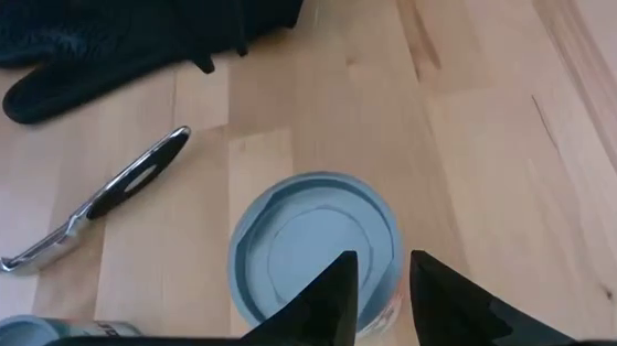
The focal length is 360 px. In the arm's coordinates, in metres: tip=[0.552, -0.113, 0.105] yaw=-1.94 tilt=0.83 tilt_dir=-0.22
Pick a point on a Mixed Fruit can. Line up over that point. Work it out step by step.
Mixed Fruit can: pixel (314, 257)
Where the gripper would land: (386, 278)
Gap right in the picture ≈ -0.026 m
Gap up in the picture ≈ 0.010 m
Picture right, in the arm's axes = (cos(yaw), sin(yaw)) = (cos(-1.94), sin(-1.94)) = (-0.361, -0.933)
Picture up, in the arm's axes = (-sin(yaw), cos(yaw)) = (0.933, -0.361)
Move = gap right × picture right + gap up × picture up = -0.026 × (-0.361, -0.933) + 0.010 × (0.933, -0.361) = (0.019, 0.021) m
Goal = tip + move = (0.552, -0.113) + (0.019, 0.021) = (0.571, -0.092) m
Length of the move = √(0.019² + 0.021²) = 0.028 m
Lined up before moving (within 0.02 m)? 0.028 ≥ 0.02, so no
